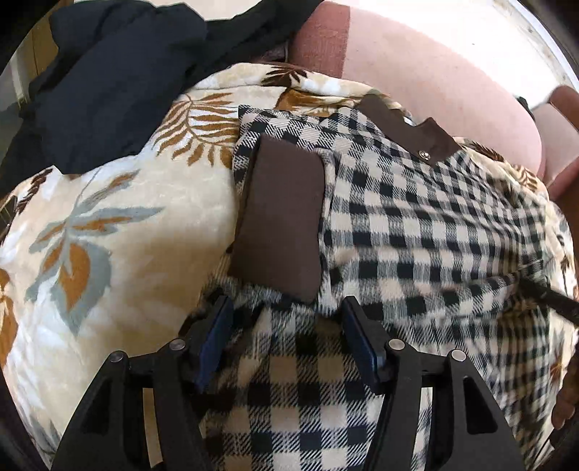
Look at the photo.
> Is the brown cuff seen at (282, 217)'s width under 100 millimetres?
Yes
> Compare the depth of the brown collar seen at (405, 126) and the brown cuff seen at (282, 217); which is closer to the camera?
brown cuff
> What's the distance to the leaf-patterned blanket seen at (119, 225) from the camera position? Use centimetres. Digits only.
12.6
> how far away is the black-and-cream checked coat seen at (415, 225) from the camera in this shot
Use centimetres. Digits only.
15.2
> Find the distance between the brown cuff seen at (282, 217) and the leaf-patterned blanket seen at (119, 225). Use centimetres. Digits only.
11.7
